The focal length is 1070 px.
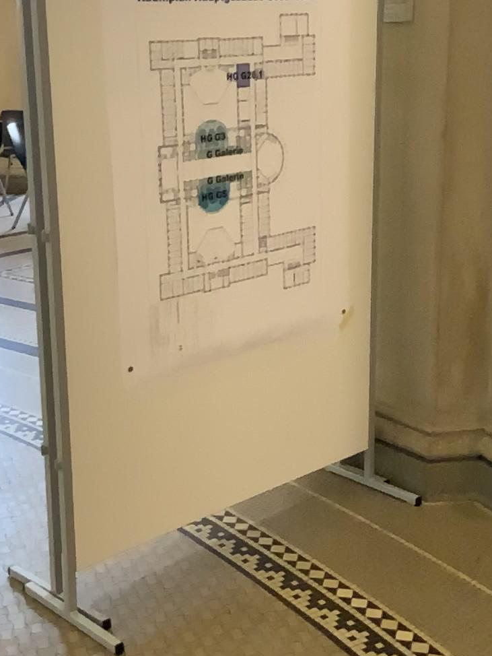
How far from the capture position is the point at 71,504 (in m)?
2.80

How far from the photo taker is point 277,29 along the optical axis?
3.00 metres

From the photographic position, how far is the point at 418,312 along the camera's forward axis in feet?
11.7

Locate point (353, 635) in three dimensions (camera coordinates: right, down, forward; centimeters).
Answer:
(28, 79, 279)

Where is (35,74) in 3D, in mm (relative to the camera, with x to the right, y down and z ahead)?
(-503, -606, 2547)

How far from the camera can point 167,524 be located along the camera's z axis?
10.3ft

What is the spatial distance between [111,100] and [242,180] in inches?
20.2

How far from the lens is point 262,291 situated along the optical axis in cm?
317

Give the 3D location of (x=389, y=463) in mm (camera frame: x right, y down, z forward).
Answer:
(488, 462, 3669)

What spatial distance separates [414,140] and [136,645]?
5.82ft

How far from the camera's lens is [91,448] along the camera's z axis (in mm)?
2808

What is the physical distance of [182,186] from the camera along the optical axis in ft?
9.38

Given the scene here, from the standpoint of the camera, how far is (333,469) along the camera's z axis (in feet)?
12.0

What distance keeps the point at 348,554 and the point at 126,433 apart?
80 centimetres

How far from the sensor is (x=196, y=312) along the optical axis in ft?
9.82
